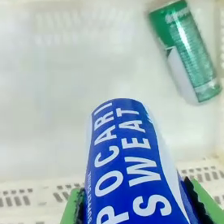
Prompt: Estimate depth: the green can located at (185, 50).
a: 145.7 centimeters
b: 16.3 centimeters
c: 33.8 centimeters
d: 70.2 centimeters
Response: c

Prompt: Teleop here, how wide is the green can located at (185, 50) so I can set the jaws?
a: 5.0 centimeters
b: 3.1 centimeters
Response: a

Prompt: If you measured the green can located at (185, 50) with a tape, what would you get along its longest side?
a: 41.6 centimeters
b: 23.0 centimeters
c: 12.7 centimeters
Response: c

